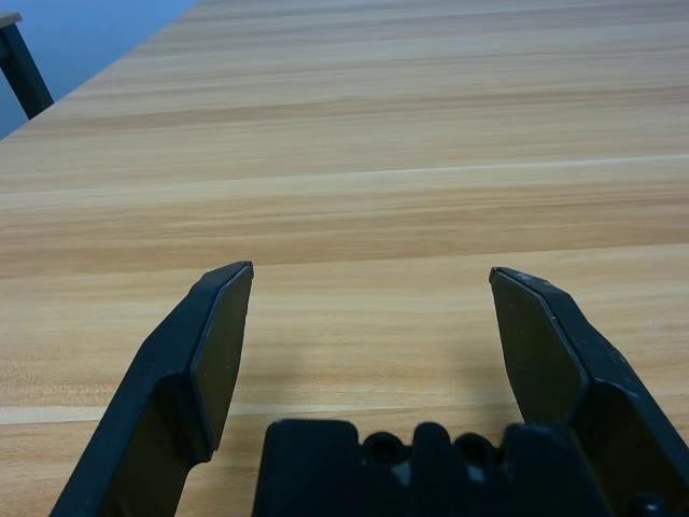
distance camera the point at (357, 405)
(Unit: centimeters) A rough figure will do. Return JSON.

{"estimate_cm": 15}

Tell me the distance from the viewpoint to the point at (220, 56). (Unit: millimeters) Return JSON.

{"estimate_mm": 524}

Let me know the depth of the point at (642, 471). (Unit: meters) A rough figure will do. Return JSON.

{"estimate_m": 0.07}

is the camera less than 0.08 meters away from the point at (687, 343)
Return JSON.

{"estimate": false}

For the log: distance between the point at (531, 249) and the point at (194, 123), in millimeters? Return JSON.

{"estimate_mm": 293}

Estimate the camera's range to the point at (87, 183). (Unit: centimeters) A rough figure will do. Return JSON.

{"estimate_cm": 29}

